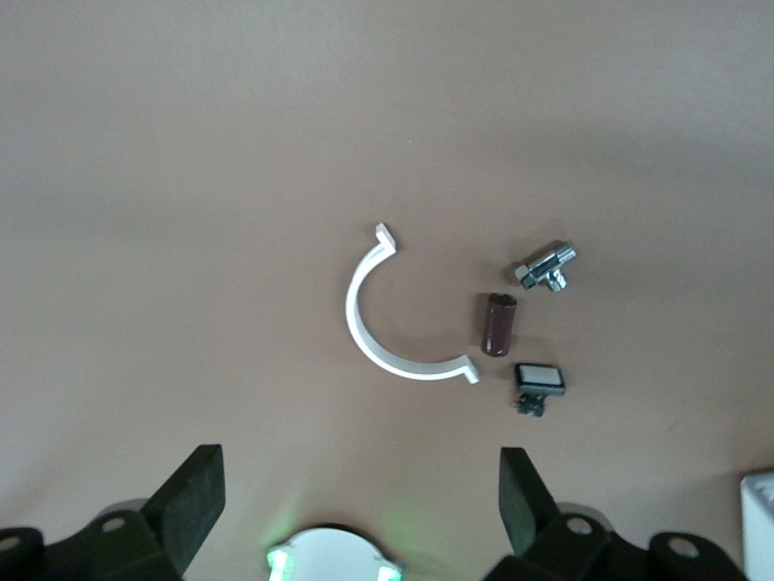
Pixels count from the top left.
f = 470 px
The axial distance from the jaws to the small black switch located at (x=538, y=384) is thirty-three centimetres.
The axial distance from the jaws to the clip located at (x=367, y=339) is thirty-four centimetres.
The axial distance from the jaws to the metal fitting located at (x=543, y=265) is thirty centimetres.
The axial distance from the jaws to the brown block located at (x=497, y=324) is thirty-one centimetres.
For the jaws to point directly at the metal fitting located at (x=543, y=265), the camera frame direction is up.
Relative to my fingers, the metal fitting located at (x=543, y=265) is on my right.
To grasp the small black switch located at (x=538, y=384), the jaws have to slide right.
For the fingers to line up with the brown block located at (x=497, y=324), the hand should shift twelve centimetres to the right.
